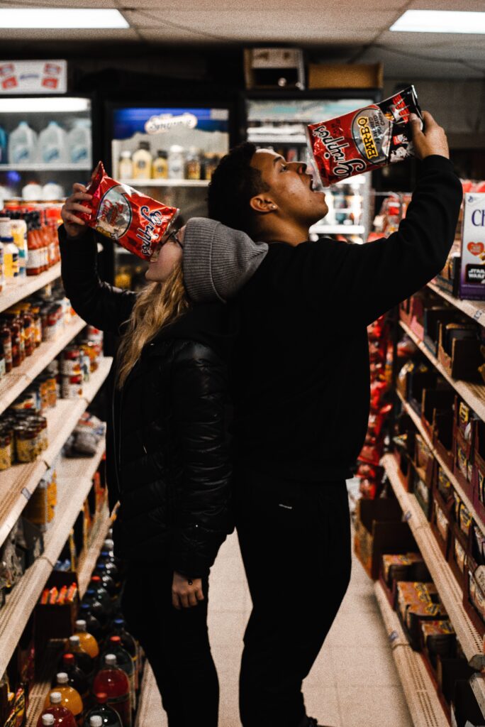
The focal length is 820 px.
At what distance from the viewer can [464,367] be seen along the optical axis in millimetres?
2650

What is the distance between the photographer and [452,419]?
10.0ft

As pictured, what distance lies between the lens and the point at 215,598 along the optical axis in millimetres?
3902

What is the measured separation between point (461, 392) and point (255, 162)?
1012 millimetres

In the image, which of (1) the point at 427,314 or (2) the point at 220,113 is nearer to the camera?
(1) the point at 427,314

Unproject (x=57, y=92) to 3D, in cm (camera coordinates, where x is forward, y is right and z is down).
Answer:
(569, -128, -188)

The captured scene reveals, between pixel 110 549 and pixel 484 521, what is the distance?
2.09 metres

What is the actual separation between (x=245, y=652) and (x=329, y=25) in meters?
3.94

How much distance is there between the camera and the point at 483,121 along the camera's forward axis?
7402 millimetres

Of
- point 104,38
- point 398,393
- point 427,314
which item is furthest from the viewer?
point 104,38

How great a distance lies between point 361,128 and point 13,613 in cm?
174

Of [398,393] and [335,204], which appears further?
[335,204]

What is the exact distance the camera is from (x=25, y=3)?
173 inches

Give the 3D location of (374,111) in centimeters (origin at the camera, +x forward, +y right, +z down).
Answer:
(192, 31, -59)

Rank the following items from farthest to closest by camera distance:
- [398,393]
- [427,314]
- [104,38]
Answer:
[104,38], [398,393], [427,314]

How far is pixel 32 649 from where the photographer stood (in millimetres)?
2943

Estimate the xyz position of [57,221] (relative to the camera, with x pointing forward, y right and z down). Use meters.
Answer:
(3.71, -0.84, -0.64)

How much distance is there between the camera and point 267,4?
14.1ft

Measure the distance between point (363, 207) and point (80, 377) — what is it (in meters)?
2.88

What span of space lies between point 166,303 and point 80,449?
2290mm

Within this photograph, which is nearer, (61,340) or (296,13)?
(61,340)

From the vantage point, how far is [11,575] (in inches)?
106

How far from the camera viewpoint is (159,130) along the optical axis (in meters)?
6.02
